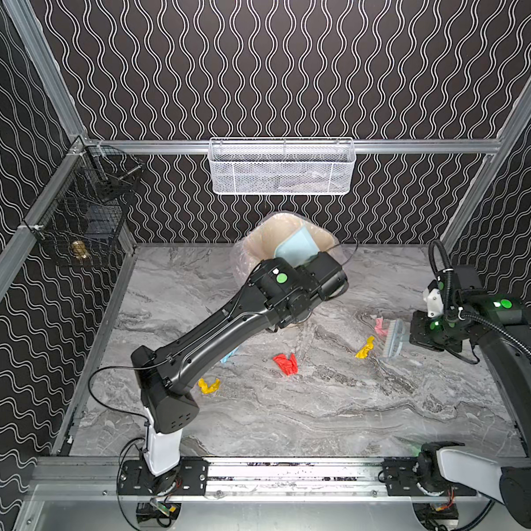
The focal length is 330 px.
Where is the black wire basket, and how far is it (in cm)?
(82, 217), 94.1 cm
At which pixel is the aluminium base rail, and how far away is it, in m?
(54, 479), 0.771 m
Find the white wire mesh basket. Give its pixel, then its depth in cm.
(273, 167), 104.4 cm
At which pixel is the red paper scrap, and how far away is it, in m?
(288, 365), 0.911 m
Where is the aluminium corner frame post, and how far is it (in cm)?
(35, 36), 73.3 cm
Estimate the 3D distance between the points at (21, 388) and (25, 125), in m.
0.588
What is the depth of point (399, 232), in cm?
123.4
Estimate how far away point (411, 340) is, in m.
0.666
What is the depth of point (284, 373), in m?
0.913
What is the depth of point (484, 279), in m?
1.031
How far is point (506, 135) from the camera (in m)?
0.907
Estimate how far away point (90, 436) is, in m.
0.822
